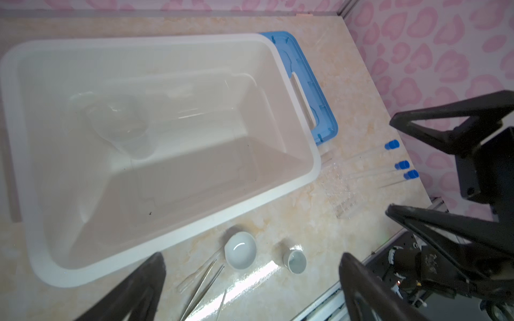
Q1. Identify the one closer to the camera: the handle at 298,90 or the small round dish at 241,245. Reply in plain English.
A1. The handle is in front.

Q2. is the small round dish at 241,245 over 10 centimetres wide
Return a boolean.
A2. False

Q3. Estimate, in the real 3D scene, the distance from the handle at 298,90 to the blue cap at 393,144. Reply in plain English.
A3. About 21.8 centimetres, straight-line.

Q4. What's the distance to the blue cap at 393,144 from the camera position? Reply in plain English.
A4. Depth: 34.7 centimetres.

